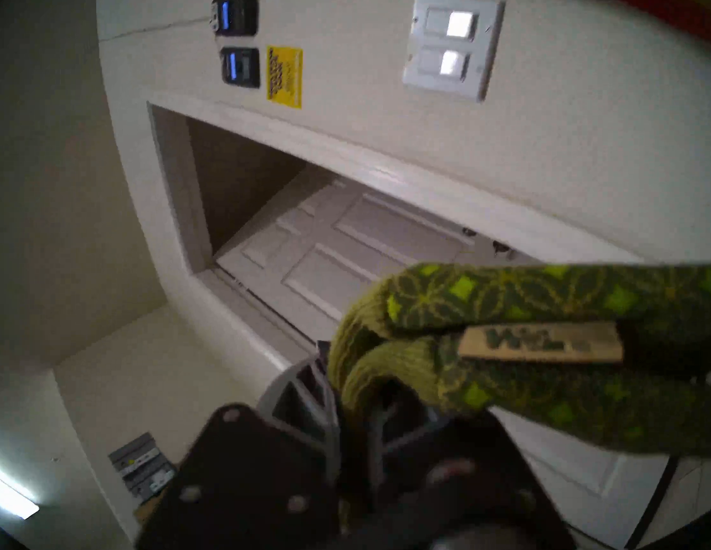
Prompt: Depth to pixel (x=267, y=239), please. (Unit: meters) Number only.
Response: 1.480

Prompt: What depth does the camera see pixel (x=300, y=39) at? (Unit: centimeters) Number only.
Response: 47.1

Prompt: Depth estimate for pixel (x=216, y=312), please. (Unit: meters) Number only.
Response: 1.405

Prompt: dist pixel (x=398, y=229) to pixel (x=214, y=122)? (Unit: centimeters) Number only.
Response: 85.3

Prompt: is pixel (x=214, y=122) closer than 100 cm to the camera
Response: yes

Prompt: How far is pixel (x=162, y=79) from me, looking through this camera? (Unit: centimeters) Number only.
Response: 83.1

